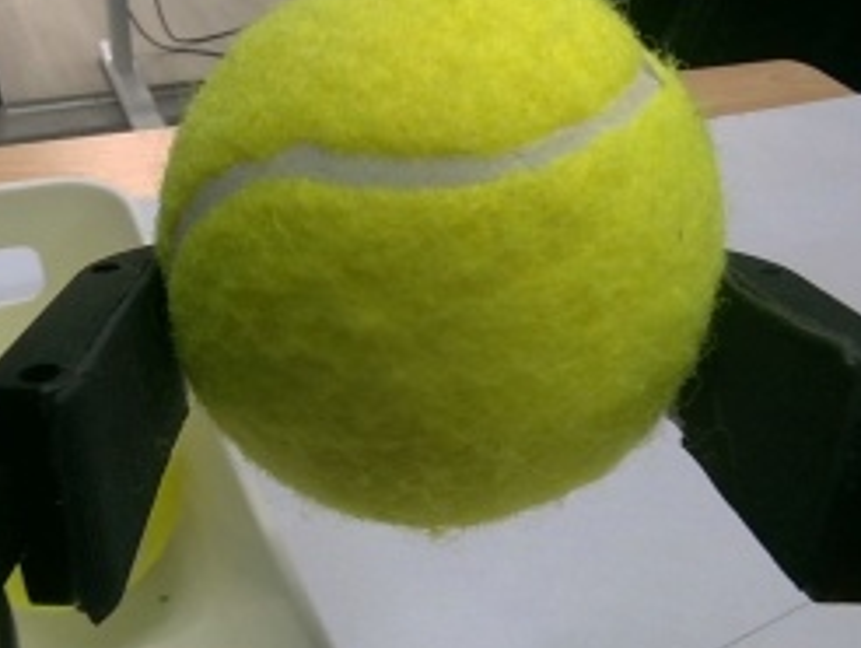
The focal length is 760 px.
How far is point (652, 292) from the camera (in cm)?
6.5
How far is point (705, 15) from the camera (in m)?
1.52
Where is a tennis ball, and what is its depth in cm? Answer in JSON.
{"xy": [442, 222], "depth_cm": 5.9}
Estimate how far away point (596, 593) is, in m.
0.26
